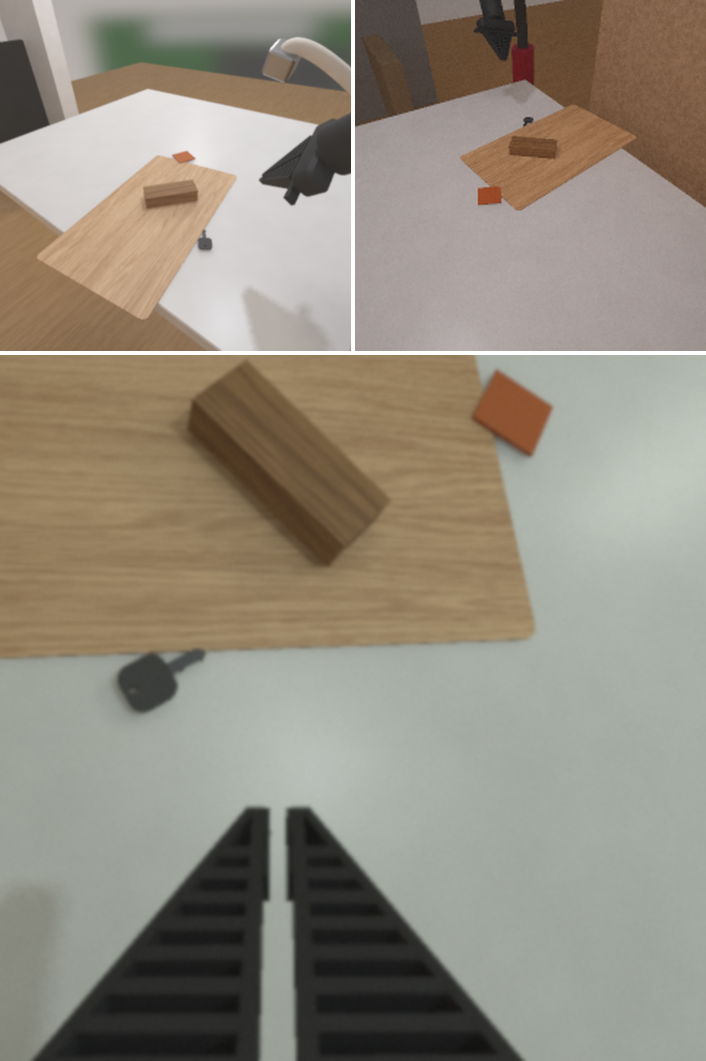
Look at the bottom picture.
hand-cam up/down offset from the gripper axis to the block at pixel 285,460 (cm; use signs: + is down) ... -4.9
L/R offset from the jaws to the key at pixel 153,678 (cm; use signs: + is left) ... +6.0
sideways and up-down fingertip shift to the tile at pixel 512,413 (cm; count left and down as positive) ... [-15.4, -6.5]
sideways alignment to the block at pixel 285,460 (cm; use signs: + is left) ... -0.4
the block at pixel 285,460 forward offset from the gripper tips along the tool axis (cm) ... 22.2
